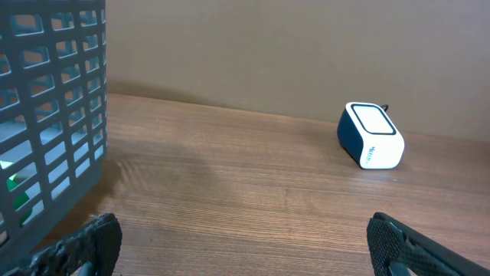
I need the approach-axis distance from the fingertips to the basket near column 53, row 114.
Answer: ~13.7 centimetres
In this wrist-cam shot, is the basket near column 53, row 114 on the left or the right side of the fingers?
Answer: left
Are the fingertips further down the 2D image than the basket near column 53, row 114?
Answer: yes
